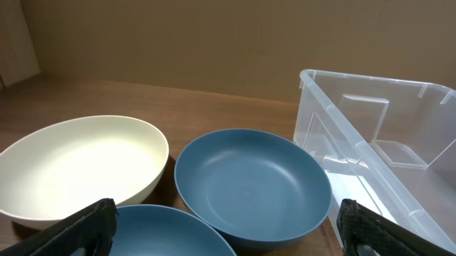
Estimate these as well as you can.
how much to nudge the hand left or right for the light blue bowl @ column 254, row 185
0.037 metres to the right
Would a 0.1 metres advance of the TCP along its approach vector fall short of the light blue bowl @ column 254, row 185? Yes or no?
Yes
